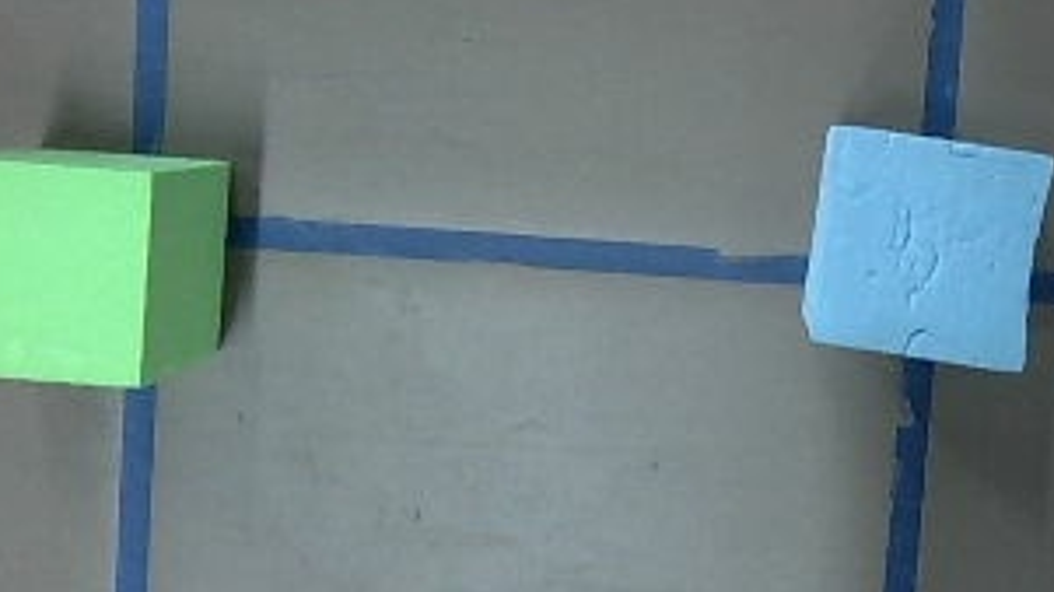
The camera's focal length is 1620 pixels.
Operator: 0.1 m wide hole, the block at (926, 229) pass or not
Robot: yes
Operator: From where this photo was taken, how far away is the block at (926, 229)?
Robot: 0.44 m
